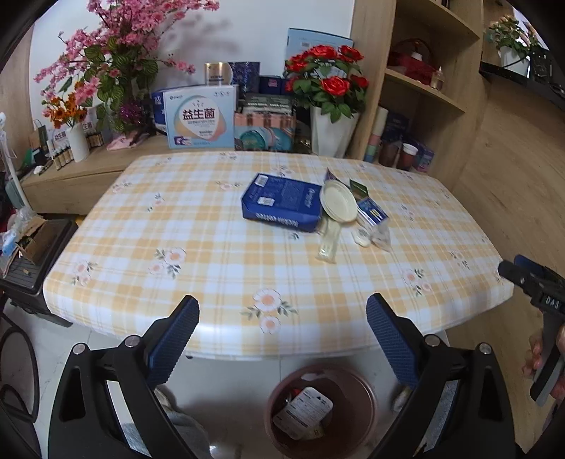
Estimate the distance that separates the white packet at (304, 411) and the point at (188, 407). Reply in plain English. The 3D distance between the white packet at (304, 411) and the point at (188, 407) comes to 37.7 cm.
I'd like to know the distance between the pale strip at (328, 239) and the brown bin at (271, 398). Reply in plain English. The real-world distance between the pale strip at (328, 239) and the brown bin at (271, 398) is approximately 35.9 cm.
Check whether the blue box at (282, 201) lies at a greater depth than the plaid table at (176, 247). Yes
